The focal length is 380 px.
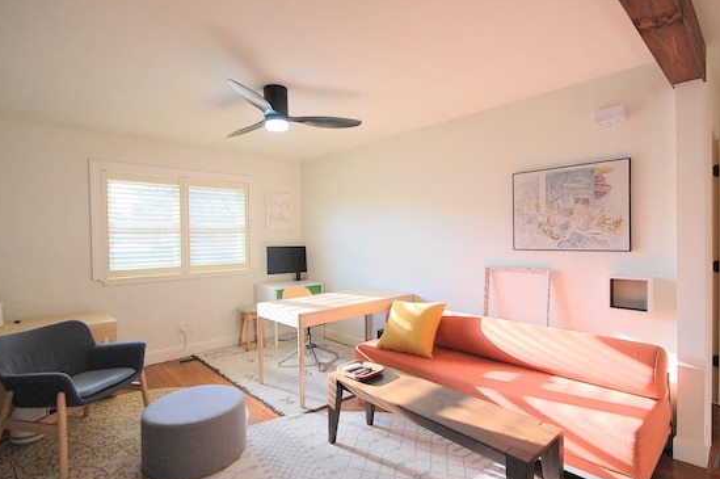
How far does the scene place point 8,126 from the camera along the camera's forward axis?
3.22m

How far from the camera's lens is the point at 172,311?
4.21 metres

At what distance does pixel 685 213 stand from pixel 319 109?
261 cm

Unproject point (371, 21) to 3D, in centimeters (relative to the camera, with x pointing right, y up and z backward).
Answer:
(6, 113, -198)

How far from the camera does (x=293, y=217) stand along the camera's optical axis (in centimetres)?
541

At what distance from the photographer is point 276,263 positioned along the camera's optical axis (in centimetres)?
507

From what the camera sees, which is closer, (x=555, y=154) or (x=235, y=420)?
(x=235, y=420)

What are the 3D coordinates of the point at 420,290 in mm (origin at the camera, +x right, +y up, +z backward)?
(624, -539, -4041)

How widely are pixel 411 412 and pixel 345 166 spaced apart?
3389mm

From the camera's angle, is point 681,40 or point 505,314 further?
point 505,314

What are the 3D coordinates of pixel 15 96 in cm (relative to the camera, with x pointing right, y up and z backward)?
(-262, 108, -273)

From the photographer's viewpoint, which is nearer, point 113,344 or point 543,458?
point 543,458

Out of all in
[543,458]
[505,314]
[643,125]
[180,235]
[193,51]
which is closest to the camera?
[543,458]

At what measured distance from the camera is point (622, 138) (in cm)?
279

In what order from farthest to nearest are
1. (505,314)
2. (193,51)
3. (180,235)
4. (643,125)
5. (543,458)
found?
(180,235)
(505,314)
(643,125)
(193,51)
(543,458)

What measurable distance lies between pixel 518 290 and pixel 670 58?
1.84 m

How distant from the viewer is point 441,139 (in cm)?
382

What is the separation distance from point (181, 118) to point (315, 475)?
10.1ft

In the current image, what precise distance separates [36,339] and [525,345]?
11.4 ft

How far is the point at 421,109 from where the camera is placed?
3.38 meters

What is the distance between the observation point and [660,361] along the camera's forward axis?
229 centimetres

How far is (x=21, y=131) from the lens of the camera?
10.8 feet

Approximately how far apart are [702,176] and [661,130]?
0.48 metres
